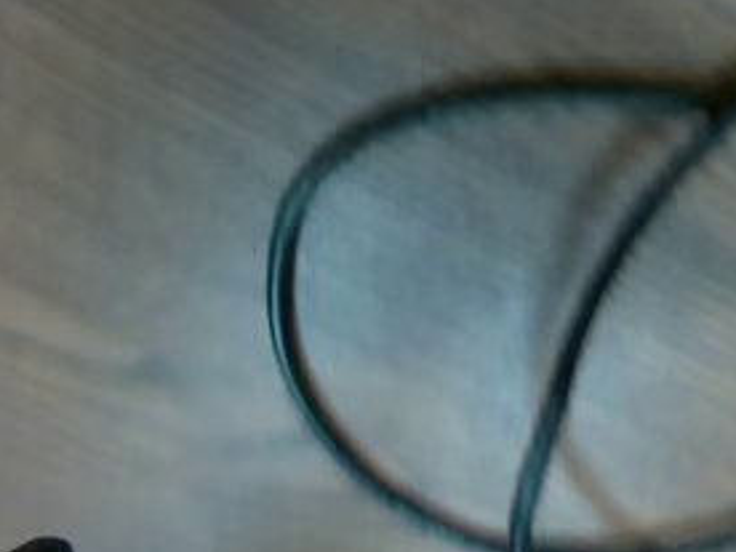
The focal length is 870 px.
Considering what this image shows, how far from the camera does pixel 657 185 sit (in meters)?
0.156

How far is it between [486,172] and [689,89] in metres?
0.040

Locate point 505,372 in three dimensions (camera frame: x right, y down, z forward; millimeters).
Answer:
(30, 21, 187)

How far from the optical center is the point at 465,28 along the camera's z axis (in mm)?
152

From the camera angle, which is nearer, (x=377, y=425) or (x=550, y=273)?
(x=550, y=273)

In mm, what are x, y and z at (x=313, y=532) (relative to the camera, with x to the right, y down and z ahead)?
(-13, 66, 229)

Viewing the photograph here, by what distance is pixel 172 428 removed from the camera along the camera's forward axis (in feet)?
0.723

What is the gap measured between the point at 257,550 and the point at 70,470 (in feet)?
0.170

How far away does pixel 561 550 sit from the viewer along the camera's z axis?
21.1cm

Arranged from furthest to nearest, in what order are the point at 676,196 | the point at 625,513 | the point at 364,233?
the point at 625,513 > the point at 364,233 > the point at 676,196

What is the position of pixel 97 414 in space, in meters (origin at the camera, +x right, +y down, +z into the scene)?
(-0.065, 0.034, 0.224)

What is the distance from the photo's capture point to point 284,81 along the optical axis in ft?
0.545

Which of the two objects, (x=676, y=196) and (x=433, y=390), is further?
(x=433, y=390)

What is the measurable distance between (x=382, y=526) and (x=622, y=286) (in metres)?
0.093

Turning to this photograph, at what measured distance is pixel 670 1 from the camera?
0.459ft

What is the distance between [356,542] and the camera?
0.744 feet

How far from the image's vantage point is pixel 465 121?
16.0 centimetres

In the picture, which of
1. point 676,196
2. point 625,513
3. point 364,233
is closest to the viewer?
point 676,196

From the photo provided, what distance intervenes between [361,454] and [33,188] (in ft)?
0.303

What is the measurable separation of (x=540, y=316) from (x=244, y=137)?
6.9 cm

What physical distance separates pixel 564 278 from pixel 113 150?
0.094 m

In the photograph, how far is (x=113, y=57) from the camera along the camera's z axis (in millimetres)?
173
